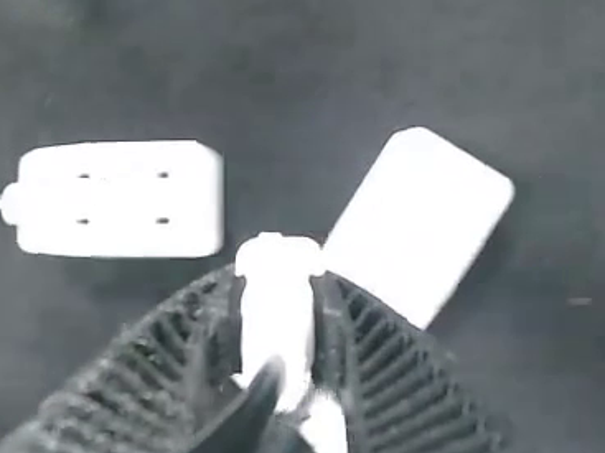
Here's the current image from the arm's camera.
(1) Judging by the image, how wide do you think the outlet socket at [116, 200] is (millimeters)? Roughly is fine. Number only.
Solution: 30
(2) Longest side of the outlet socket at [116, 200] — how long (millimeters)? Roughly is fine. Number only.
Solution: 59
(3) What's the straight distance from the small white plug at [276, 312] over to the plain white block at [419, 223] (millimeters)? Roughly is fine. Number only.
Solution: 70
